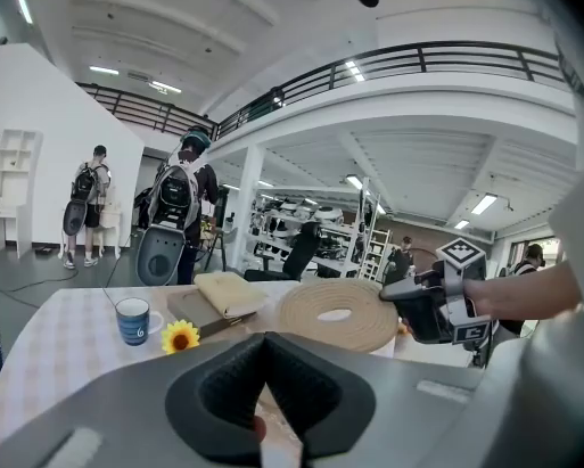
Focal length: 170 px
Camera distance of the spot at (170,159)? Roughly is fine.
Around 101cm.
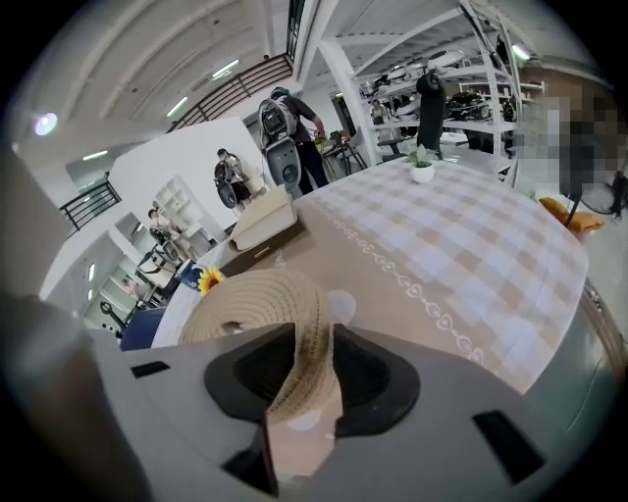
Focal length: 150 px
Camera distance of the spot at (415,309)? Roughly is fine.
Around 15cm.
